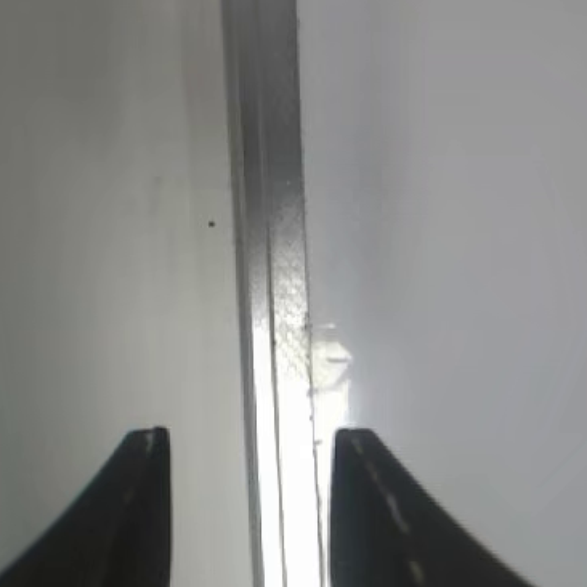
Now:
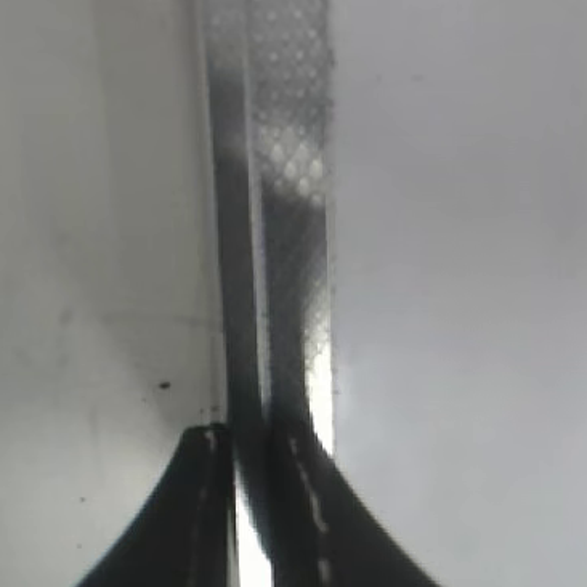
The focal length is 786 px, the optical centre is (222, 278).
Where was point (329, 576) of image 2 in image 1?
on the gripper
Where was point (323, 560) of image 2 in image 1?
on the gripper
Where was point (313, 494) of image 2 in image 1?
on the gripper
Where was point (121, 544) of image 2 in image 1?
on the gripper
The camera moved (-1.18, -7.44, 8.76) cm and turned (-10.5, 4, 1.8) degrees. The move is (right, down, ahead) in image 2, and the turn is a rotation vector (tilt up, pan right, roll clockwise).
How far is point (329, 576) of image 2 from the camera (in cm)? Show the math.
Same point in image 1: it moves with the camera, so can't triangulate
Depth by eye ≈ 7.8 cm
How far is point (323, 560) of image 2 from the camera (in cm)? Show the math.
Same point in image 1: it moves with the camera, so can't triangulate
Depth by eye ≈ 8.1 cm
